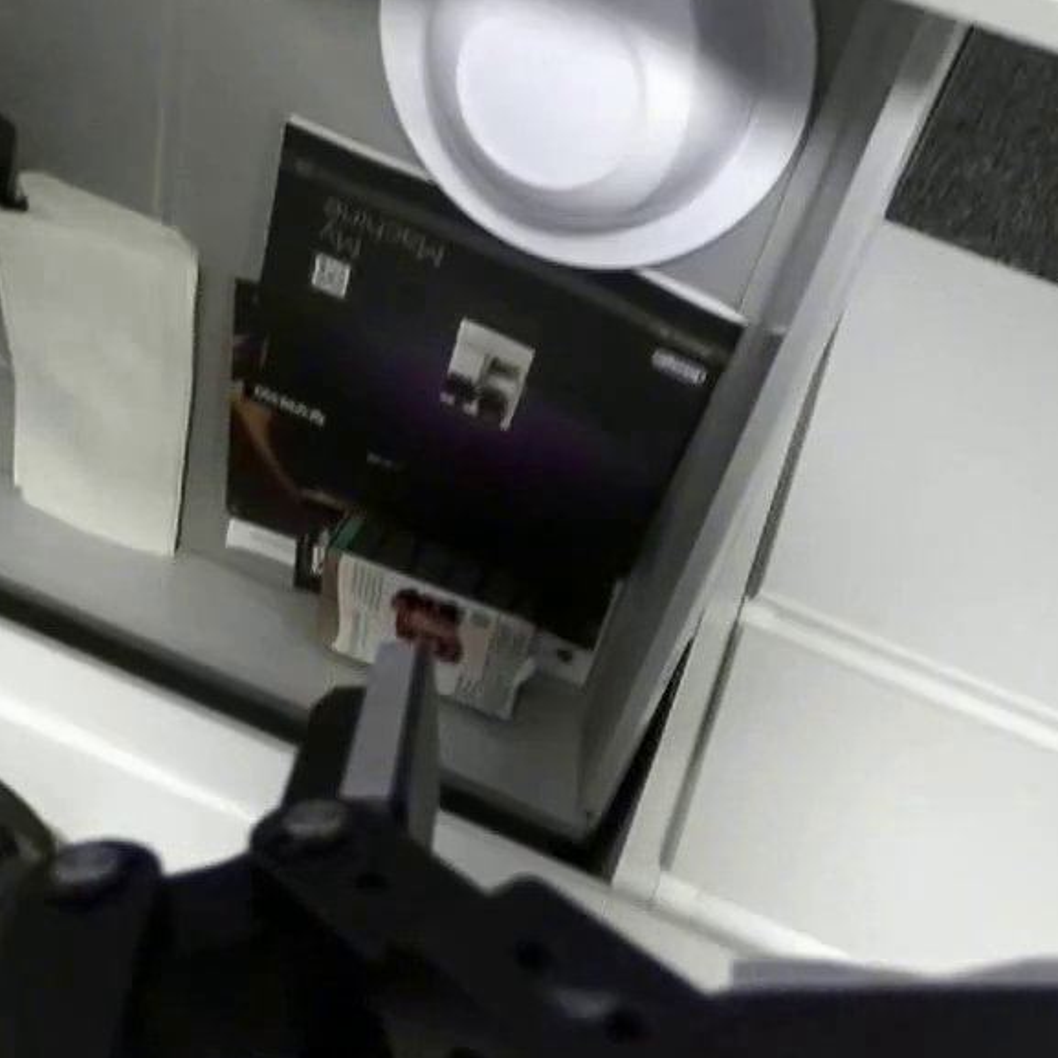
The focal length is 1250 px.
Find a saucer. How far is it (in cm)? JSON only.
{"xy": [571, 77], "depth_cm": 42.4}
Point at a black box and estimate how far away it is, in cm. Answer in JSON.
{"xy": [470, 387], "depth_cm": 56.9}
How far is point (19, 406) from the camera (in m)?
0.659
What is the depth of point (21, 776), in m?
0.524
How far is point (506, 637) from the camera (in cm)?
61.2
